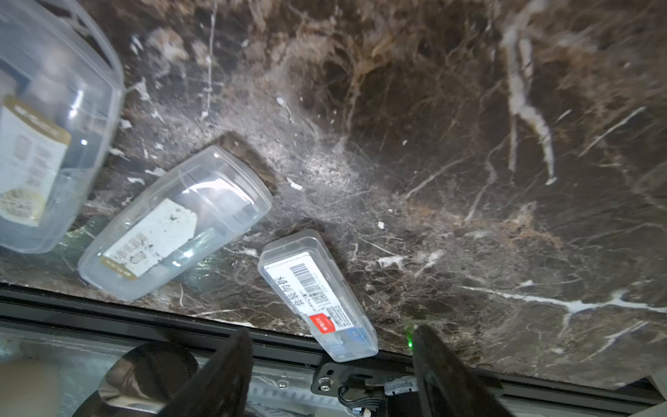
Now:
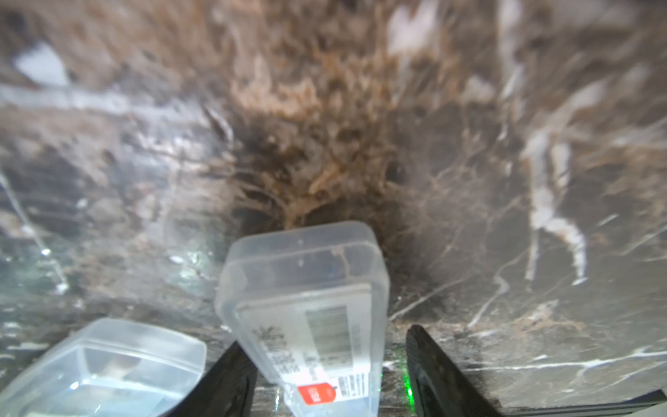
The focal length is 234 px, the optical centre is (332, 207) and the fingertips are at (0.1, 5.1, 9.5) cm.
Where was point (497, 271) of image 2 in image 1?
[487, 155]
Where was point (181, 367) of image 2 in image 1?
[255, 209]
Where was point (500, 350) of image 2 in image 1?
[491, 262]
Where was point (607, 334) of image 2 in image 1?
[582, 261]
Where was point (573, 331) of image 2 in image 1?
[552, 249]
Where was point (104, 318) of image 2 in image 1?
[215, 145]
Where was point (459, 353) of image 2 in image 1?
[457, 258]
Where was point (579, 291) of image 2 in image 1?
[552, 193]
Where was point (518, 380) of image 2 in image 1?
[508, 318]
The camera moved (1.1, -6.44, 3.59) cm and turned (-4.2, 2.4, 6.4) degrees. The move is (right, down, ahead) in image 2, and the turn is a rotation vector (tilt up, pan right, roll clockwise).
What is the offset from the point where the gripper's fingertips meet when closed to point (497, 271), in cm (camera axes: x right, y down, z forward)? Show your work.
Match in image 1: (487, 155)
Lens distortion: small
With the camera's turn undone = (487, 155) rotated by (4.2, -2.4, -6.4) degrees = (469, 122)
Parallax in y = 122 - 271 = -149 px
Pixels from centre = 122 - 207 = -85 px
Depth = (focal length * move down - pixels from centre * move ahead) / parallax = (234 * (-6.44) - (-85) * 3.59) / (-149) = (-1506.96 - (-305.15)) / (-149) = -1201.81 / (-149) = 8.1 cm
Right of the camera ~ 5.7 cm
Down from the camera ~ 2.0 cm
Offset = (right, down, depth) - fingertips = (5.7, 2.0, 8.1) - (0.1, 5.1, 9.5) = (5.6, -3.1, -1.4) cm
Is that point where the fingertips would close? no
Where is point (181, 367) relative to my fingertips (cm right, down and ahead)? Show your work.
Match in image 1: (255, 209)
Lens distortion: small
With the camera's turn undone = (255, 209) rotated by (4.2, -2.4, -6.4) degrees = (244, 201)
Parallax in y = 201 - 367 = -166 px
Pixels from centre = 201 - 207 = -6 px
Depth = (focal length * move down - pixels from centre * move ahead) / parallax = (234 * (-6.44) - (-6) * 3.59) / (-166) = (-1506.96 - (-21.54)) / (-166) = -1485.42 / (-166) = 8.9 cm
Right of the camera ~ -5.7 cm
Down from the camera ~ 5.6 cm
Offset = (right, down, depth) - fingertips = (-5.7, 5.6, 8.9) - (0.1, 5.1, 9.5) = (-5.8, 0.5, -0.6) cm
Is that point where the fingertips would close? no
